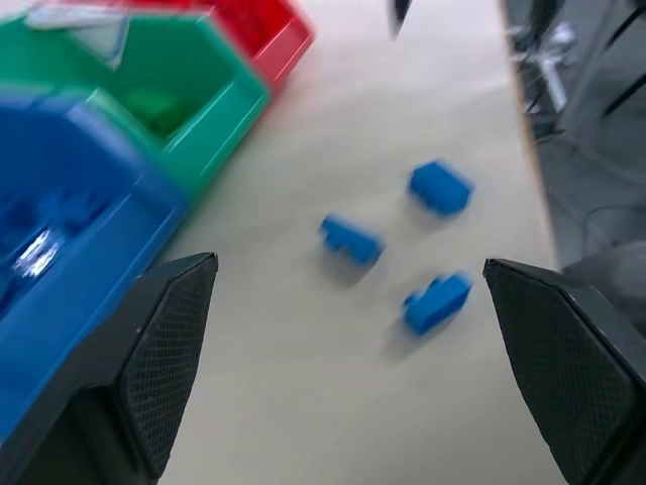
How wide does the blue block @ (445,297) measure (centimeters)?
1.6 cm
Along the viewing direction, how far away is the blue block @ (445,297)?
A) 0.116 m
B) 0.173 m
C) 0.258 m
B
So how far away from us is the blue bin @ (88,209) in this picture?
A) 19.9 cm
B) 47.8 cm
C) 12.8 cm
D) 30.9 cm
A
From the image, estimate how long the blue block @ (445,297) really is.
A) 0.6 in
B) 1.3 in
B
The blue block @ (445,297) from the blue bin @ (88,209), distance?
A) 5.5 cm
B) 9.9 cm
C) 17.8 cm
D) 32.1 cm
C
